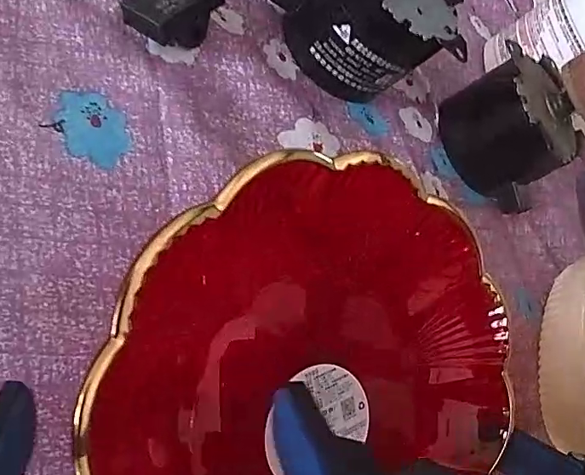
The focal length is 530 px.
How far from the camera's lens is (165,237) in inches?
4.63

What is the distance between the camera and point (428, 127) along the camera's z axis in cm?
25.6

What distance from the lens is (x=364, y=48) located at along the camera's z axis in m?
0.197

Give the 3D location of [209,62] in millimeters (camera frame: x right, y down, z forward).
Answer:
(-29, -66, 189)

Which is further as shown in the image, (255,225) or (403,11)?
(403,11)

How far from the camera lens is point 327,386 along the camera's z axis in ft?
0.567

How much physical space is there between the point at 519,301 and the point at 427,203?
0.125 m

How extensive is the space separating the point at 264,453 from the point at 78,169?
10.5cm

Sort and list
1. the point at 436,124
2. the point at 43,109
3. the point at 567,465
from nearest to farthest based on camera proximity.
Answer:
1. the point at 43,109
2. the point at 567,465
3. the point at 436,124

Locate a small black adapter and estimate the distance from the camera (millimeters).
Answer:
(172,6), 170 millimeters

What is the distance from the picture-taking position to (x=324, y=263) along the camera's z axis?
0.553ft

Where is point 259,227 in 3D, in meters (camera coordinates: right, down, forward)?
(-0.009, -0.003, 0.147)

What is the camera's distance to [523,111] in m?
0.222

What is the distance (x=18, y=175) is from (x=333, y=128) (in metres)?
0.126

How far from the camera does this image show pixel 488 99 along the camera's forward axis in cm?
23.6

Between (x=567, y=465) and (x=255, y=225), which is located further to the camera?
(x=567, y=465)

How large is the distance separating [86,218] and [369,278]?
0.312ft

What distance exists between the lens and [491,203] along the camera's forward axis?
0.270 m
